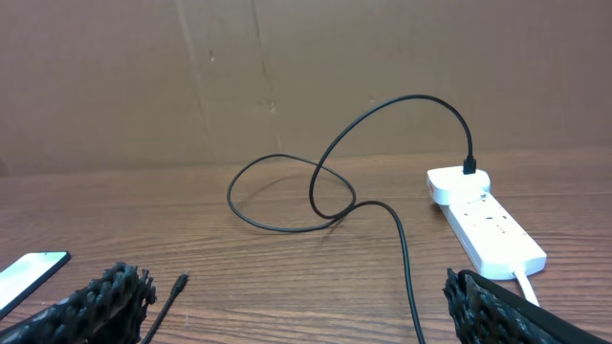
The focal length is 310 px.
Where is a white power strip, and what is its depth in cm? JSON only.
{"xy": [507, 256], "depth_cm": 30.4}
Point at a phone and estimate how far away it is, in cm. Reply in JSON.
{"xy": [36, 266], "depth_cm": 41.3}
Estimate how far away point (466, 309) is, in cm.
8.8
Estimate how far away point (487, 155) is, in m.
0.559
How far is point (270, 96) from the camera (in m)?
0.599
